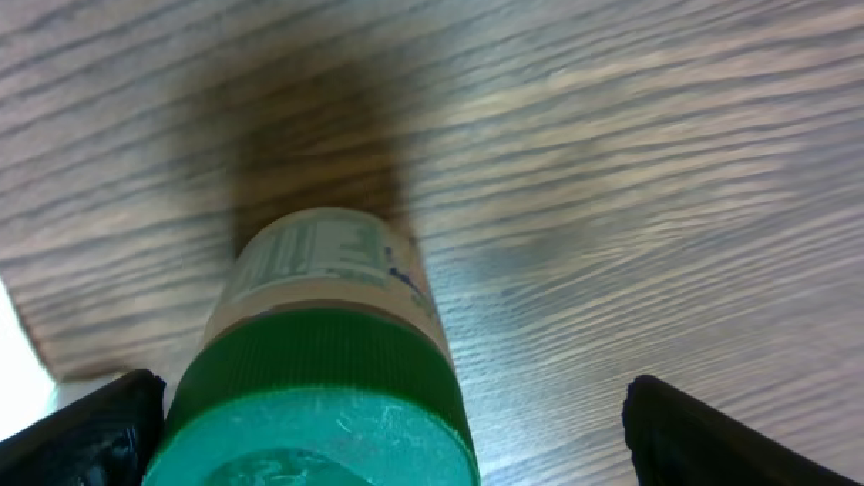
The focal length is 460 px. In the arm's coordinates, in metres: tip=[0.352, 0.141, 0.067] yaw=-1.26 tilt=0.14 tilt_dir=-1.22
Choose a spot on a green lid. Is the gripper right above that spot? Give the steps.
Green lid: pixel (318, 399)
Where the gripper would land: (403, 397)
Error right in the image ≈ -0.016 m
Error up in the image ≈ 0.016 m
Image right, in the arm's axes = (cos(yaw), sin(yaw)) = (cos(-1.26), sin(-1.26)) = (0.306, -0.952)
Image up, in the arm's axes = (-sin(yaw), cos(yaw)) = (0.952, 0.306)
Move = error right × image right + error up × image up = -0.016 × (0.306, -0.952) + 0.016 × (0.952, 0.306) = (0.010, 0.020) m
Goal = tip + move = (0.352, 0.141) + (0.010, 0.020) = (0.362, 0.161) m
Length of the move = √(0.010² + 0.020²) = 0.022 m
Lined up (within 0.02 m)? 0.022 ≥ 0.02, so no
